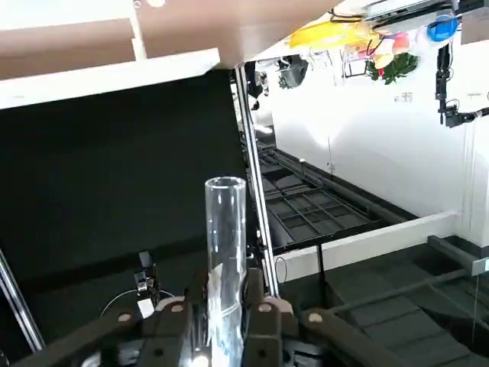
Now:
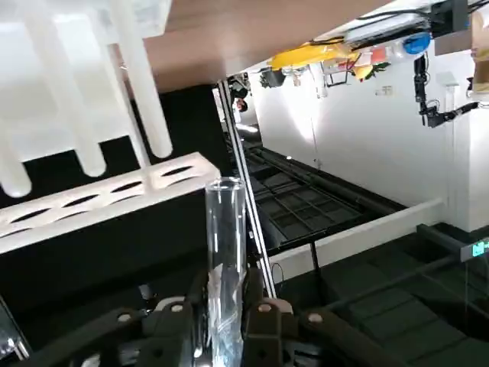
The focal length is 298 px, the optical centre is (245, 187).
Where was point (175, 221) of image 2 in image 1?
[182, 205]
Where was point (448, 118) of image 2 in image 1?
[467, 119]
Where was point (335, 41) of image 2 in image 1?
[356, 19]
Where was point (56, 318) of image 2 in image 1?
[59, 291]
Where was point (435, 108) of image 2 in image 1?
[454, 107]
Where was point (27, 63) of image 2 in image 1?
out of view
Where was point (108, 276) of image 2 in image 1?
[113, 254]
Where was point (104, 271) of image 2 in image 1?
[109, 249]
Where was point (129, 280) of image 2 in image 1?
[133, 260]
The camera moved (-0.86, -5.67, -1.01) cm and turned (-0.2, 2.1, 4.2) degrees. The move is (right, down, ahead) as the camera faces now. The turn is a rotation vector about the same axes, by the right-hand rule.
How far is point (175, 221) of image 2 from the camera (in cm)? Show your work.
In image 1: (182, 205)
Lens distortion: small
Without the rotation = (182, 205) rotated by (0.2, -2.1, -4.2) degrees = (172, 209)
Disparity in y = 209 - 221 = -12 px
Pixels from centre = 209 - 187 = 22 px
Depth = (focal length * move down - pixels from centre * move ahead) / disparity = (298 * (-5.67) - 22 * (-1.01)) / (-12) = (-1689.66 - (-22.22)) / (-12) = -1667.44 / (-12) = 139.0 cm
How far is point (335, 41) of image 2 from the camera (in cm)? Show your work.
In image 1: (356, 19)
Lens distortion: small
Without the rotation = (356, 19) rotated by (0.2, -2.1, -4.2) degrees = (332, 12)
Disparity in y = 12 - 41 = -29 px
Pixels from centre = 12 - 187 = -175 px
Depth = (focal length * move down - pixels from centre * move ahead) / disparity = (298 * (-5.67) - (-175) * (-1.01)) / (-29) = (-1689.66 - 176.75) / (-29) = -1866.41 / (-29) = 64.4 cm
